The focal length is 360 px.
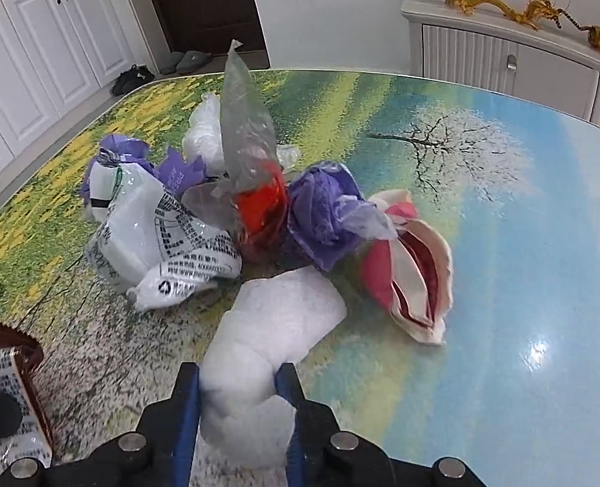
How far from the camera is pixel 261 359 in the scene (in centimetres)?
10.7

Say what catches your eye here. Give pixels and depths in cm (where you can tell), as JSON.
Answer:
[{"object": "white cabinet", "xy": [534, 70]}, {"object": "white printed bag", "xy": [155, 240], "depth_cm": 14.0}, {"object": "pink-and-white wrapper", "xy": [412, 269], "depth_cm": 12.4}, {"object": "crumpled white paper wad", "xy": [278, 315], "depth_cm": 11.9}, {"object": "red wrapper", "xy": [260, 210], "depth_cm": 12.7}]

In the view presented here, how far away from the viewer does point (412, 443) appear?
0.109m

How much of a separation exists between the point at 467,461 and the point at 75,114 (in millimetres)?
2247

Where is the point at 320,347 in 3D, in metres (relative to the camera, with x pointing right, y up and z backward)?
(0.009, -0.041, -0.141)

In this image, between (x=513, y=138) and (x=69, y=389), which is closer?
(x=69, y=389)

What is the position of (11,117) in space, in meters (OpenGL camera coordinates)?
(-1.397, 0.701, -1.295)

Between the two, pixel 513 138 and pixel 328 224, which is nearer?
pixel 328 224

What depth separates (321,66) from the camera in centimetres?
138.1

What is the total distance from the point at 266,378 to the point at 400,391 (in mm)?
55

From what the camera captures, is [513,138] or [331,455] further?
[513,138]

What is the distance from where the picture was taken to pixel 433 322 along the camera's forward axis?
0.423 feet

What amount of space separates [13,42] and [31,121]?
469 mm

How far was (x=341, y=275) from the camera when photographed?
0.540 feet

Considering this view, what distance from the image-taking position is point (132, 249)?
0.430ft

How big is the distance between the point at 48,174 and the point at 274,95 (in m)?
0.244

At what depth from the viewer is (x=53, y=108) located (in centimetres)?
154.0

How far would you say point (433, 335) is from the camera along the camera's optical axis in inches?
5.16
